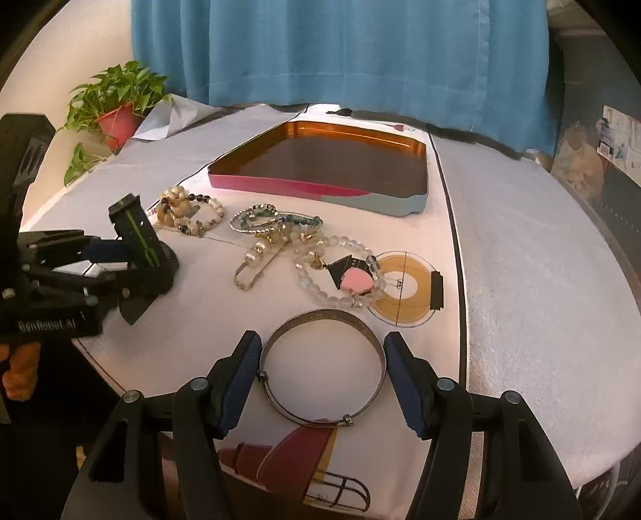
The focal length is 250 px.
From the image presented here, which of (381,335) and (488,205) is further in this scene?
(488,205)

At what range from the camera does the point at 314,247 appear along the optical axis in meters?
0.177

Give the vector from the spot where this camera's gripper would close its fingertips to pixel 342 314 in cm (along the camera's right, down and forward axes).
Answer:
(1.1, -1.2, 0.6)

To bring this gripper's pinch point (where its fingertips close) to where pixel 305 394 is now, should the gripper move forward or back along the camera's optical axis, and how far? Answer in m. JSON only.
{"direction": "back", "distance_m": 0.022}

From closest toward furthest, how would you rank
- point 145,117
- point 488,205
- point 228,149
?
point 488,205 < point 228,149 < point 145,117

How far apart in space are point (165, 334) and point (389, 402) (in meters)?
0.132

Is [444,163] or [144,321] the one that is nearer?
[144,321]

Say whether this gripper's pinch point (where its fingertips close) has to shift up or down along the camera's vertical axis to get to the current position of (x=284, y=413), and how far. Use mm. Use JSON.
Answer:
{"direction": "down", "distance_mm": 30}

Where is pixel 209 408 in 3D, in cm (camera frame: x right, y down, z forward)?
(-3.5, 4.4, 6.4)

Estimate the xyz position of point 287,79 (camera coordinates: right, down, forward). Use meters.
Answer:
(-0.083, -0.483, 0.480)

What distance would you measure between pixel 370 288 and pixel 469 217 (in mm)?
150

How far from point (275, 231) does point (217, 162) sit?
17.0cm

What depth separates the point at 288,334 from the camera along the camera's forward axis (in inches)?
5.13

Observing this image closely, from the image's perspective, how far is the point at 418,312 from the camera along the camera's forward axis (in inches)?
5.48

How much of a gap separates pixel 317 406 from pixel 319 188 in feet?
0.570

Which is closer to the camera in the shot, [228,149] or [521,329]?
[521,329]

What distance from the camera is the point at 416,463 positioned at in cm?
8.0

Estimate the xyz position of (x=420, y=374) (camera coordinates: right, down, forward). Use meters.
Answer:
(0.035, 0.037, 0.077)

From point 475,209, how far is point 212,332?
0.895ft

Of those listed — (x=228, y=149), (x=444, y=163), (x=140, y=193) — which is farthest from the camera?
(x=228, y=149)

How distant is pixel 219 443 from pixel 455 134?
0.696 meters

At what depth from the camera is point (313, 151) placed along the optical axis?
32.8 centimetres

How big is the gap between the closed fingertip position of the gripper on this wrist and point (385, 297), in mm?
47

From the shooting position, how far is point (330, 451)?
0.287 feet

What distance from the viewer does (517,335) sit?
12.2cm

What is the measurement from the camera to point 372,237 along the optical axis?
18.8cm

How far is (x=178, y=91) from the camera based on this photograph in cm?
53.4
